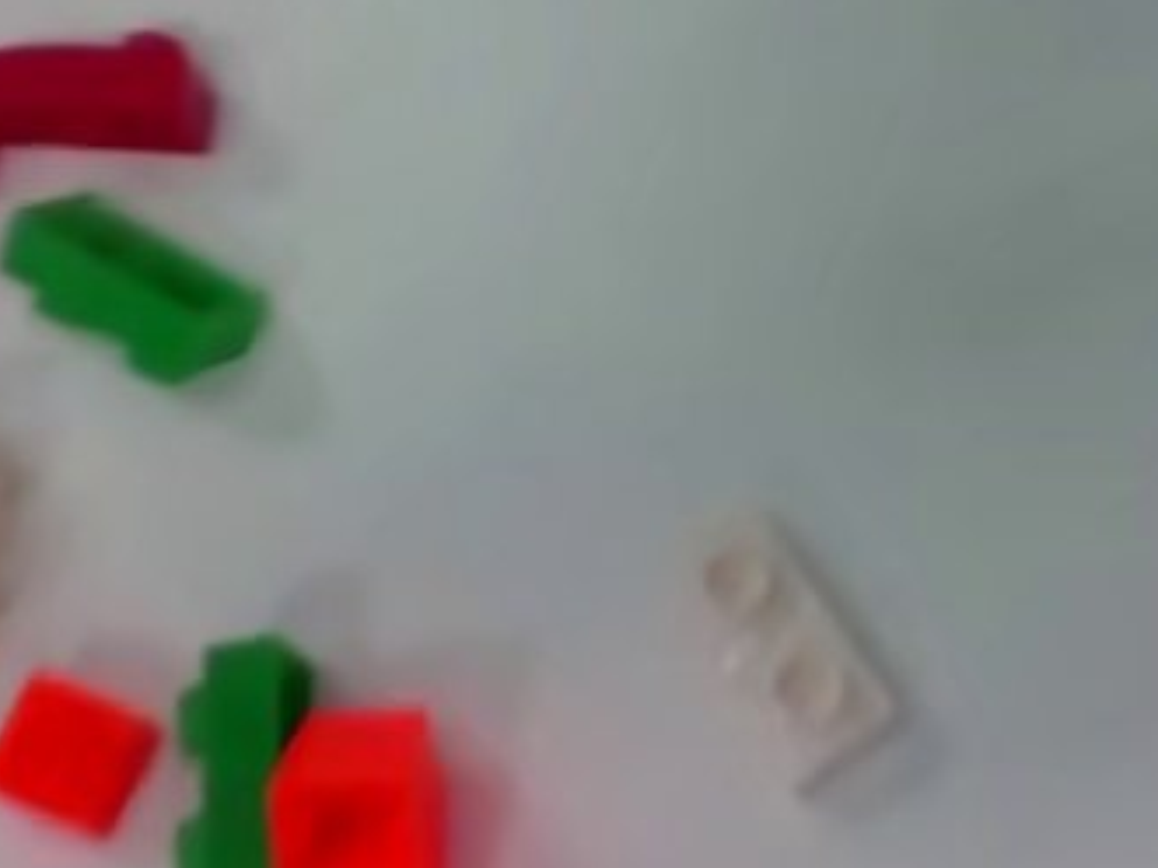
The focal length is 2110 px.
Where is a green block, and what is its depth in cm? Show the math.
Pixel: (110, 278)
Opposite edges: (10, 221), (243, 356)
Apparent span = sqrt((243 - 10)^2 + (356 - 221)^2) = 269 px
Actual span: about 3.5 cm
Distance from the camera = focal length * actual span / apparent span = 2110 * 3.5 / 269 = 27.5 cm
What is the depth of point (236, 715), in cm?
25.6
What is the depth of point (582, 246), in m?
0.292
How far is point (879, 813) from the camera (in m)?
0.259
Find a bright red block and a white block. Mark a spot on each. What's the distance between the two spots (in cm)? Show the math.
Bright red block: at (68, 757), depth: about 26.2 cm
White block: at (816, 698), depth: about 26.4 cm
Gap across the image: about 9.2 cm
Depth gap = 26.4 - 26.2 = 0.2 cm
Straight-line distance = sqrt(gap across the image^2 + depth gap^2) = sqrt(9.2^2 + 0.2^2) = 9.2 cm
